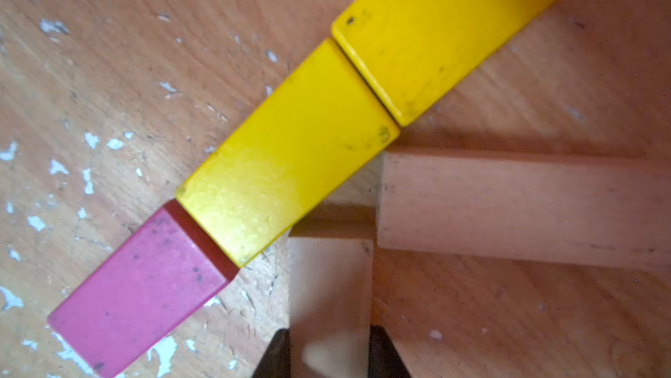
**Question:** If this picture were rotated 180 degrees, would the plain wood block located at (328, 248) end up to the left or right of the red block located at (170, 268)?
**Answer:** left

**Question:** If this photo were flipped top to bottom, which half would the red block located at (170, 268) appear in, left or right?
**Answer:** left

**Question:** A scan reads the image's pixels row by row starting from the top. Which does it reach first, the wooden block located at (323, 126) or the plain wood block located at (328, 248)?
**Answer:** the wooden block

